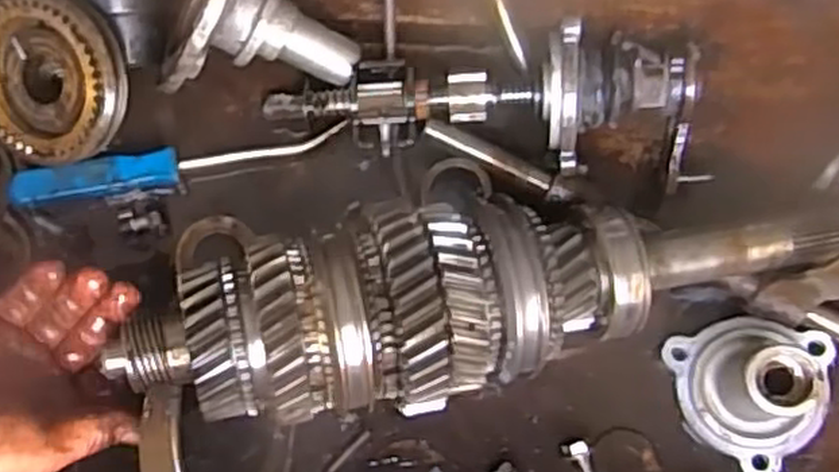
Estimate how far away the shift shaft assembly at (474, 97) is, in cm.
47.2
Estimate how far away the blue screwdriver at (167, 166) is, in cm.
47.9
